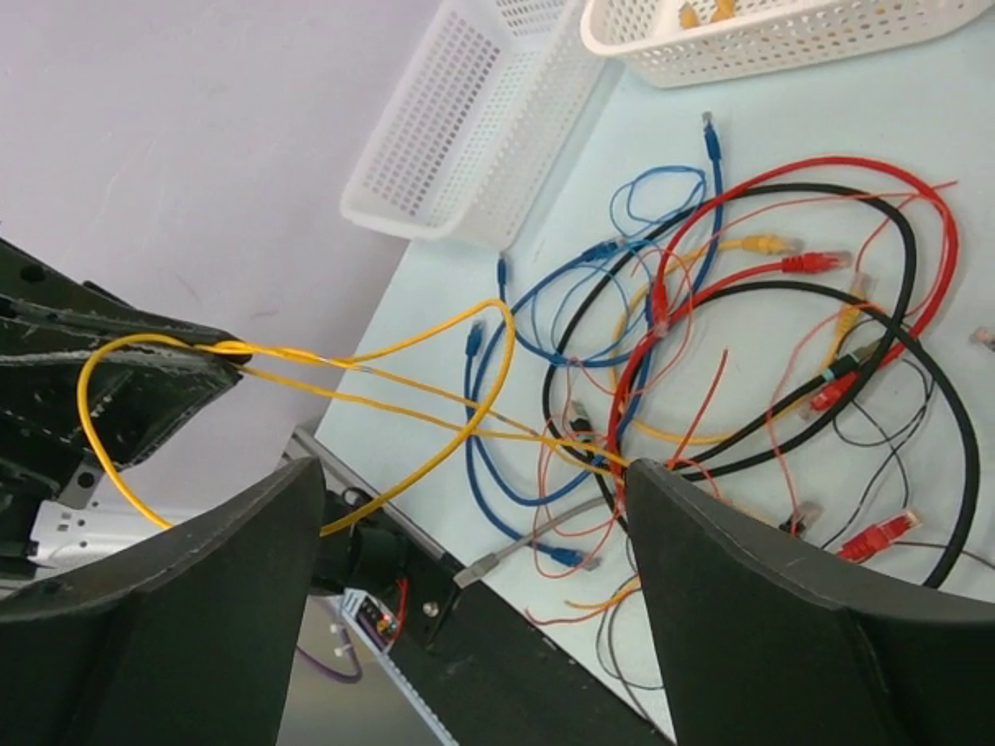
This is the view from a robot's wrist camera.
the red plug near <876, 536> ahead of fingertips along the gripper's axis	8 cm.
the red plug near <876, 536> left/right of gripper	Right.
